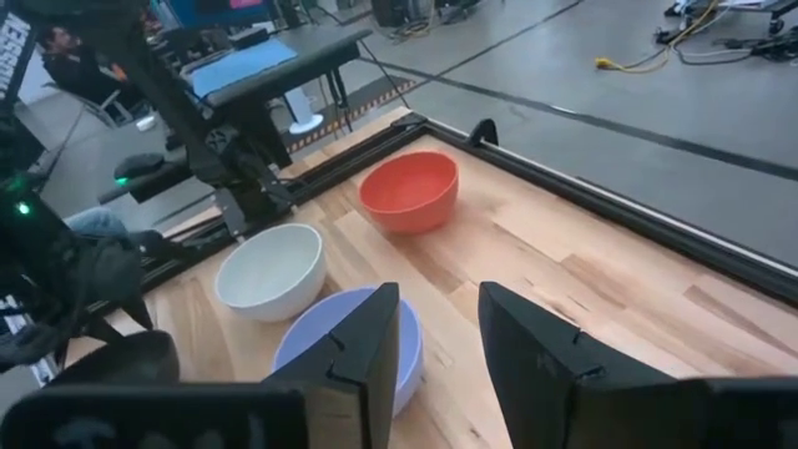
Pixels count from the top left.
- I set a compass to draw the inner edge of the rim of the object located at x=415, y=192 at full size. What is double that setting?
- Roughly 14.6cm
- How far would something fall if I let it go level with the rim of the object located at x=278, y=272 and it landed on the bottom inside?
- Roughly 6.2cm
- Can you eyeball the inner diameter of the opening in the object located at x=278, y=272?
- Roughly 13.9cm
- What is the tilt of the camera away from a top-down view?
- Roughly 52 deg
